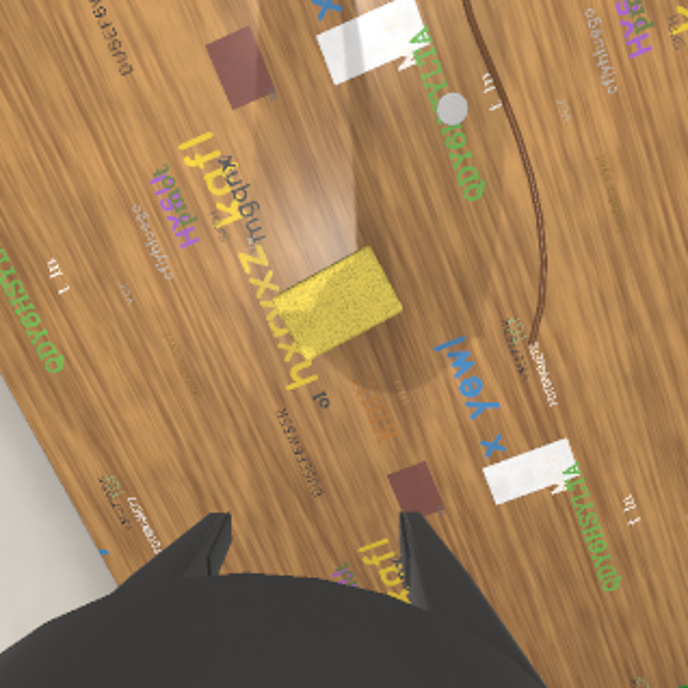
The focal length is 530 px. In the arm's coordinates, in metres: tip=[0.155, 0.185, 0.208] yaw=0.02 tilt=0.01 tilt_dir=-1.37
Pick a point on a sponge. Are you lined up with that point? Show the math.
Sponge: pixel (338, 303)
Where the gripper would land: (342, 317)
Error right in the image ≈ -0.003 m
Error up in the image ≈ 0.010 m
Image right, in the arm's axes = (cos(yaw), sin(yaw)) = (cos(0.02), sin(0.02)) = (1.000, 0.020)
Image up, in the arm's axes = (-sin(yaw), cos(yaw)) = (-0.020, 1.000)
Move = error right × image right + error up × image up = -0.003 × (1.000, 0.020) + 0.010 × (-0.020, 1.000) = (-0.003, 0.010) m
New position = tip + move = (0.155, 0.185) + (-0.003, 0.010) = (0.152, 0.195) m
Distance to move = √((-0.003)² + 0.010²) = 0.010 m
Lined up (within 0.02 m)? 0.010 < 0.02, so yes
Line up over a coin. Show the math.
Coin: pixel (453, 109)
Where the gripper would land: (342, 317)
Error right in the image ≈ 0.088 m
Error up in the image ≈ 0.159 m
Image right, in the arm's axes = (cos(yaw), sin(yaw)) = (cos(0.02), sin(0.02)) = (1.000, 0.020)
Image up, in the arm's axes = (-sin(yaw), cos(yaw)) = (-0.020, 1.000)
Move = error right × image right + error up × image up = 0.088 × (1.000, 0.020) + 0.159 × (-0.020, 1.000) = (0.085, 0.161) m
New position = tip + move = (0.155, 0.185) + (0.085, 0.161) = (0.240, 0.346) m
Distance to move = √(0.085² + 0.161²) = 0.182 m
Lined up before the move (within 0.02 m)? 0.182 ≥ 0.02, so no
